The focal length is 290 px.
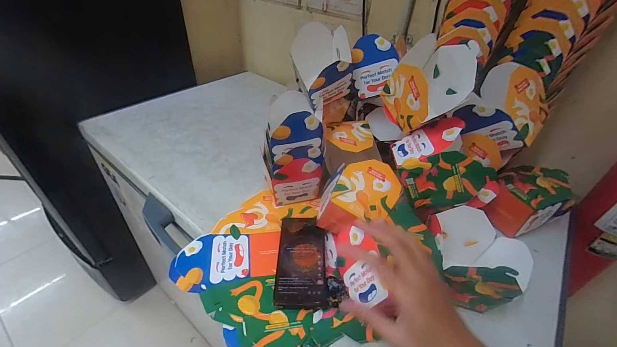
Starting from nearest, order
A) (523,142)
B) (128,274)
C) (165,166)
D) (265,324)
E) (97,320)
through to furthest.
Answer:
(265,324) < (523,142) < (165,166) < (128,274) < (97,320)

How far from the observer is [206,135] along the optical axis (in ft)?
2.514

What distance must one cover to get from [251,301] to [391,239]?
0.814 ft

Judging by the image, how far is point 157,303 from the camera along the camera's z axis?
127.2 cm

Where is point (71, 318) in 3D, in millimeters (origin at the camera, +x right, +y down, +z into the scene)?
(-998, 608, 1203)

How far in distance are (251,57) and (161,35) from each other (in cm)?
32.7

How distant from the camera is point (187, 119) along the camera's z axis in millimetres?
818

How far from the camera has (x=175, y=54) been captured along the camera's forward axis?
0.988 meters

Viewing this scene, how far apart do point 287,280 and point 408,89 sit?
35.0cm

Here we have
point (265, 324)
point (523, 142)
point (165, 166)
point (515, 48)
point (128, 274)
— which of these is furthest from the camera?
point (128, 274)

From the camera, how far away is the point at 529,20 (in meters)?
0.491

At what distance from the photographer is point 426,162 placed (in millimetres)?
434

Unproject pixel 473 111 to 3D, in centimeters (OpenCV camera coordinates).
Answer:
(27.3, -10.3, 47.4)

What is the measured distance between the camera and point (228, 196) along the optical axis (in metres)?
0.593

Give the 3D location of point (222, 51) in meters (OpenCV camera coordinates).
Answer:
(-0.340, -0.481, 1.124)

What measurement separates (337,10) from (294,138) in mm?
573

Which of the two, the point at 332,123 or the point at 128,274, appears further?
the point at 128,274

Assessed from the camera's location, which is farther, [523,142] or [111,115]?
[111,115]

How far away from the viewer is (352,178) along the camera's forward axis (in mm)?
477

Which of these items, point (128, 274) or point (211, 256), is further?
point (128, 274)

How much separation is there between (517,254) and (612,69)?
22.04 inches

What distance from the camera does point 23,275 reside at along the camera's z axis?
135.9 cm

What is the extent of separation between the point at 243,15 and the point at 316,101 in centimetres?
76.1
